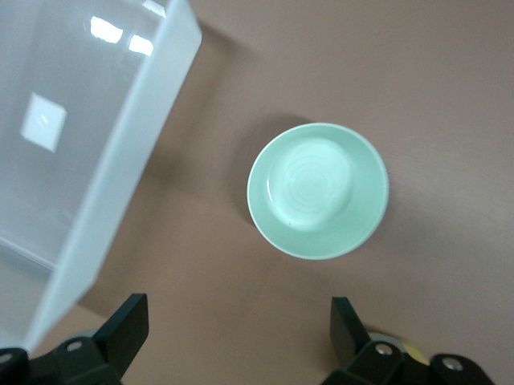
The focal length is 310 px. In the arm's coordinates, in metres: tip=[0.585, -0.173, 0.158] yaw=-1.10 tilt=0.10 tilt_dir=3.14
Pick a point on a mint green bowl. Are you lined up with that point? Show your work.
Mint green bowl: at (318, 192)
Where the gripper would land: (256, 228)
Offset right in the image ≈ 0.063 m
Offset up in the image ≈ 0.038 m
Image right, in the arm's axes = (cos(yaw), sin(yaw)) = (cos(-1.10), sin(-1.10)) = (0.454, -0.891)
Image up, in the arm's axes = (-sin(yaw), cos(yaw)) = (0.891, 0.454)
Move = offset right * image right + offset up * image up = 0.063 * (0.454, -0.891) + 0.038 * (0.891, 0.454) = (0.062, -0.039) m
New position = tip + move = (0.585, -0.173) + (0.062, -0.039) = (0.647, -0.212) m
Length of the move = sqrt(0.062^2 + (-0.039)^2) = 0.073 m
Lined up (within 0.02 m)? 0.073 >= 0.02, so no
